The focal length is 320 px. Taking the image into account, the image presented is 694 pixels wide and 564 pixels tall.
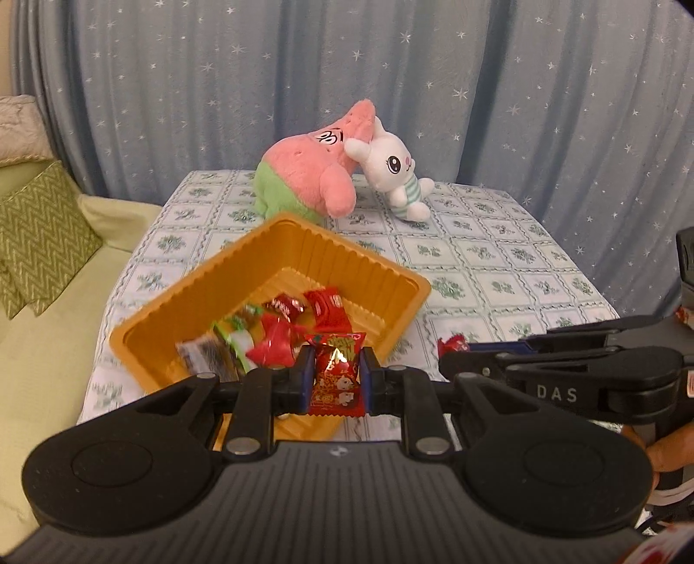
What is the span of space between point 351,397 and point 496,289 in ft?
1.30

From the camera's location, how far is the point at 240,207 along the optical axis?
0.55 m

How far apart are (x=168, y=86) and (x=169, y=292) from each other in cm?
76.4

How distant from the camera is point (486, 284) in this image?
0.46 meters

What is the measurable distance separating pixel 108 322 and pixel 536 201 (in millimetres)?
1053

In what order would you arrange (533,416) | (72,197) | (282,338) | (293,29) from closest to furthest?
(533,416) → (282,338) → (293,29) → (72,197)

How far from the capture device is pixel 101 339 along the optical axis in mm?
309

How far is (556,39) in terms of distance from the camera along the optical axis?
48.3 centimetres

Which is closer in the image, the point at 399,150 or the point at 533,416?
the point at 533,416

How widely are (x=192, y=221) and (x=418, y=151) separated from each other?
534 mm

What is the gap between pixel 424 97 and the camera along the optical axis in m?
0.65

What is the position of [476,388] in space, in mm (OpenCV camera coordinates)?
(40, 33, 84)

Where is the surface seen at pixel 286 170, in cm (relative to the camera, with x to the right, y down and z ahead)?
(-7.6, -15.1, 44.8)

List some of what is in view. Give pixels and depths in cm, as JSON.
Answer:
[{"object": "orange tray", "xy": [243, 269], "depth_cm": 36.9}, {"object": "table", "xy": [499, 260], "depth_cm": 50.9}, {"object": "white bunny plush", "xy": [395, 174], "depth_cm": 49.4}, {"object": "red snack packet", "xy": [336, 373], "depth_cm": 13.5}, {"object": "pink plush", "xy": [317, 174], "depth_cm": 44.6}]

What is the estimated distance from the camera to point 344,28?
1.924 ft

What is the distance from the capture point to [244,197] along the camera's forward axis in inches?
22.70

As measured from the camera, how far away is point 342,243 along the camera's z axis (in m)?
0.38

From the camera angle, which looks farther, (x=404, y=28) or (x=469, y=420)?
(x=404, y=28)
